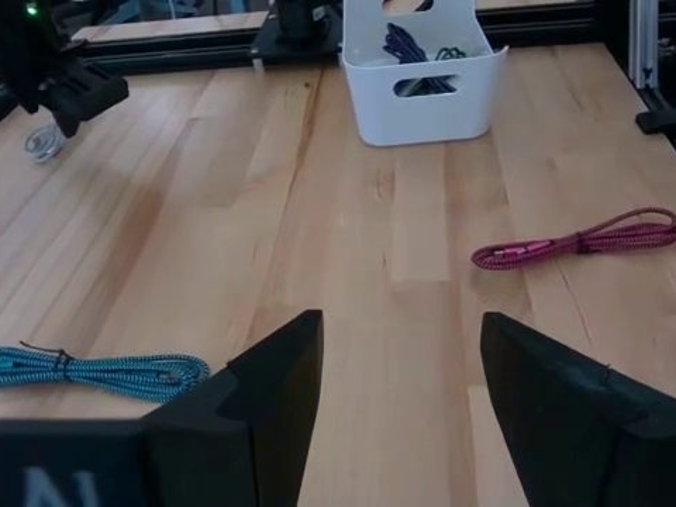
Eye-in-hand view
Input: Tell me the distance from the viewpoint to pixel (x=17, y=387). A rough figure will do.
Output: 306 mm
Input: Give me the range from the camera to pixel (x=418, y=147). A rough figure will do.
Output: 426 mm
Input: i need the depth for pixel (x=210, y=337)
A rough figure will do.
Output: 311 mm
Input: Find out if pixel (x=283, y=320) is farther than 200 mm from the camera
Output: yes
